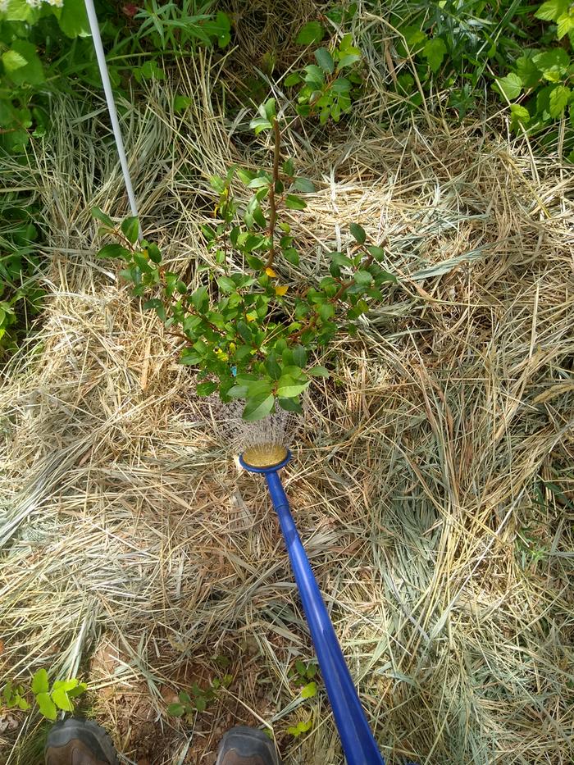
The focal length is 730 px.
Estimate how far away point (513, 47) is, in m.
1.230
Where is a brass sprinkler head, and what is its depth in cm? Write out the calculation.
Position in the image: (264, 456)
Edge pixels: (241, 458), (288, 453)
Size in pixels = sqrt((288 - 241)^2 + (458 - 453)^2) = 47 px
Real size ≈ 7.5 cm
Depth = focal length * real size / size in pixels = 730 * 7.5 / 47 = 116.5 cm
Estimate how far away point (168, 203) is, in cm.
127.7
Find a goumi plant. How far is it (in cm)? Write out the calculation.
Position in the image: (257, 296)
Edge pixels: (260, 107), (289, 409)
Size in pixels = sqrt((289 - 260)^2 + (409 - 107)^2) = 303 px
Real size ≈ 44.6 cm
Depth = focal length * real size / size in pixels = 730 * 44.6 / 303 = 107.5 cm
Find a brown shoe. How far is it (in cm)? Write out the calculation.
Position in the image: (79, 744)
Edge pixels: (46, 741), (113, 748)
Size in pixels = sqrt((113 - 46)^2 + (748 - 741)^2) = 67 px
Real size ≈ 10.5 cm
Depth = focal length * real size / size in pixels = 730 * 10.5 / 67 = 114.4 cm
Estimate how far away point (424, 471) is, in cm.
118.4
